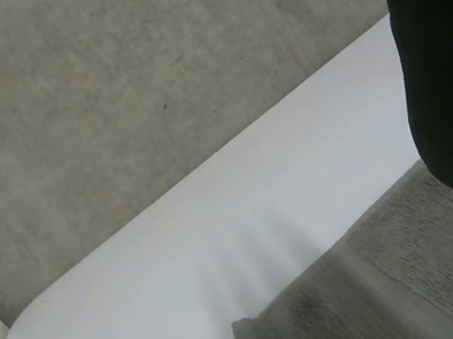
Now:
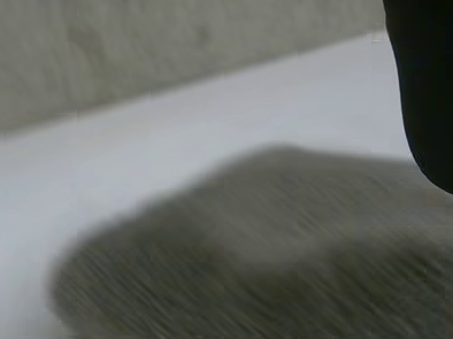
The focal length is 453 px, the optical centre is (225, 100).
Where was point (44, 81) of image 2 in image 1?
[259, 14]
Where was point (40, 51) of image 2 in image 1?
out of view
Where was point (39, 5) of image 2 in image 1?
out of view
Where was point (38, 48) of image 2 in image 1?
out of view
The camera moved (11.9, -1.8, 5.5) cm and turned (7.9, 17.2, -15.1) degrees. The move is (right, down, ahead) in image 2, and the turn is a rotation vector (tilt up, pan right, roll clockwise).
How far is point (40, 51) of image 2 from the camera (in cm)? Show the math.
Match in image 1: out of view, so can't triangulate
Depth by eye ~ 61.0 cm
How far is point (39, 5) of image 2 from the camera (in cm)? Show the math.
Match in image 1: out of view, so can't triangulate
Depth by eye ~ 59.9 cm
